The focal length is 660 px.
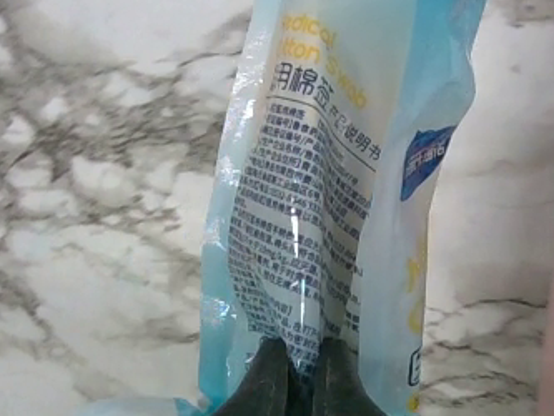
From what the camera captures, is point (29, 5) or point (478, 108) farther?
point (29, 5)

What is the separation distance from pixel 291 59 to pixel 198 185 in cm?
21.0

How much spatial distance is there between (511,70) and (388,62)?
195 millimetres

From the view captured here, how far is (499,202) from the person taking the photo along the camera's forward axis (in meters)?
0.300

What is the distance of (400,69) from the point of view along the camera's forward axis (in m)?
0.135

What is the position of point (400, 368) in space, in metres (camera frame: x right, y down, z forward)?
(0.028, 0.036, 0.143)

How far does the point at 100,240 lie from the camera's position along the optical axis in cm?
35.0

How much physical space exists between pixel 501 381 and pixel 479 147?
111 millimetres

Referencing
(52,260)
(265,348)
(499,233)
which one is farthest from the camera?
(52,260)

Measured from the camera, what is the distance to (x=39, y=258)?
1.175 ft

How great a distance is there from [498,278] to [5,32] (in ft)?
0.959

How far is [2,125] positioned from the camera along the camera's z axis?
37.3cm

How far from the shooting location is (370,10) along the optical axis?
136 mm

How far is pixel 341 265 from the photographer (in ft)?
0.442

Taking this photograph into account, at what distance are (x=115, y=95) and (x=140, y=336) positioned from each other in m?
0.127

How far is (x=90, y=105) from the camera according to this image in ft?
1.182

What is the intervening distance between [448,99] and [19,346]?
0.293 m

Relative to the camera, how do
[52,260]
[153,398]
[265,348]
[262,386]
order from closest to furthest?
[262,386], [265,348], [153,398], [52,260]

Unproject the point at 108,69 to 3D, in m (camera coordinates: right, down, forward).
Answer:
(-0.087, -0.072, 0.360)

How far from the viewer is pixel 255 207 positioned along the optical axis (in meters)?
0.136

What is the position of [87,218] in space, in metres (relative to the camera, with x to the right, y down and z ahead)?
(-0.099, 0.006, 0.353)

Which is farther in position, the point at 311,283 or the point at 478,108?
the point at 478,108
